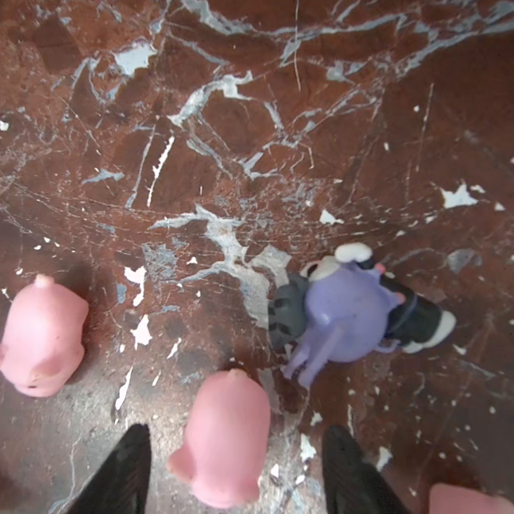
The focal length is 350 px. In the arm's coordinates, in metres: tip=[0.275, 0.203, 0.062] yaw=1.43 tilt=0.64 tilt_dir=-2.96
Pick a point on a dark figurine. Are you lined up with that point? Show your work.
Dark figurine: pixel (339, 308)
Going straight down, the gripper lands at: (247, 404)
Error right in the image ≈ 0.033 m
Error up in the image ≈ 0.033 m
Image right, in the arm's axes = (cos(yaw), sin(yaw)) = (cos(1.43), sin(1.43)) = (0.140, 0.990)
Image up, in the arm's axes = (-sin(yaw), cos(yaw)) = (-0.990, 0.140)
Move = error right × image right + error up × image up = 0.033 × (0.140, 0.990) + 0.033 × (-0.990, 0.140) = (-0.028, 0.037) m
Target = tip + move = (0.275, 0.203) + (-0.028, 0.037) = (0.247, 0.240) m
Distance to move = √((-0.028)² + 0.037²) = 0.046 m
Lined up (within 0.02 m)? 0.046 ≥ 0.02, so no
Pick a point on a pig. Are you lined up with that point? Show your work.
Pig: pixel (218, 461)
Going straight down, the gripper lands at: (247, 404)
Error right in the image ≈ -0.010 m
Error up in the image ≈ -0.018 m
Image right, in the arm's axes = (cos(yaw), sin(yaw)) = (cos(1.43), sin(1.43)) = (0.140, 0.990)
Image up, in the arm's axes = (-sin(yaw), cos(yaw)) = (-0.990, 0.140)
Move = error right × image right + error up × image up = -0.010 × (0.140, 0.990) + (-0.018) × (-0.990, 0.140) = (0.016, -0.012) m
Target = tip + move = (0.275, 0.203) + (0.016, -0.012) = (0.291, 0.191) m
Distance to move = √(0.016² + (-0.012)²) = 0.02000 m
Lined up (within 0.02 m)? 0.02000 ≥ 0.02, so no
